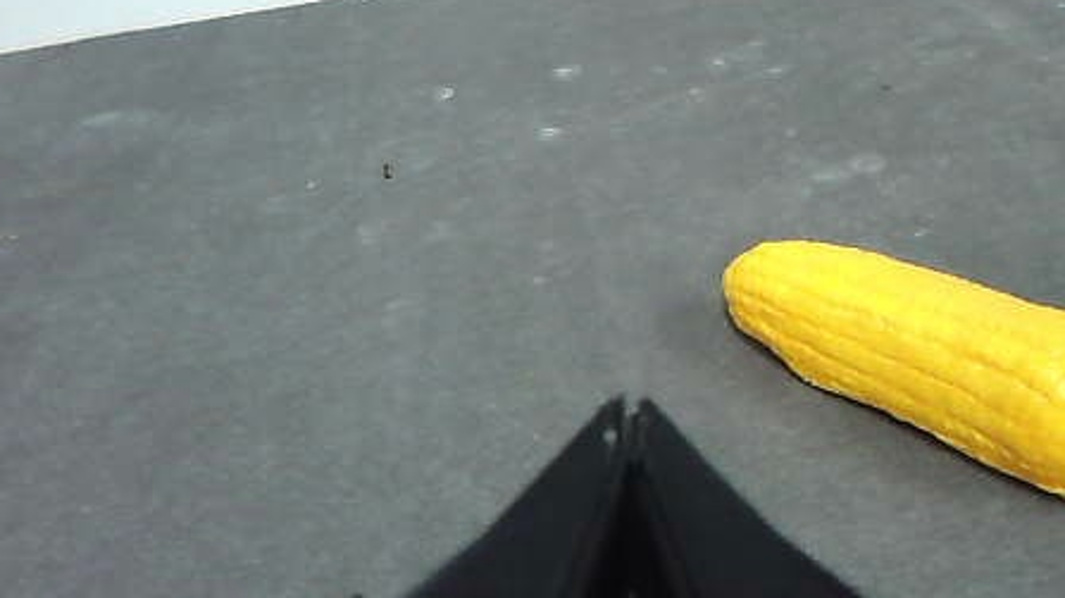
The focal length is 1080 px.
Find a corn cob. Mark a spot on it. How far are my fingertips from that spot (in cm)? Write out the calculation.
Where the fingertips would meet: pixel (627, 436), depth ≈ 13.3 cm
Corn cob: pixel (942, 363), depth ≈ 28.7 cm
Forward = object depth - fingertip depth = 28.7 - 13.3 = 15.4 cm
Right of the fingertips ≈ 8.3 cm
Down from the fingertips ≈ 1.2 cm
Straight-line distance = √(forward² + right² + down²) = √(15.4² + 8.3² + 1.2²) = 17.5 cm
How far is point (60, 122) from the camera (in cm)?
58.8
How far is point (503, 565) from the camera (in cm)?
9.0
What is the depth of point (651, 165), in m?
0.47
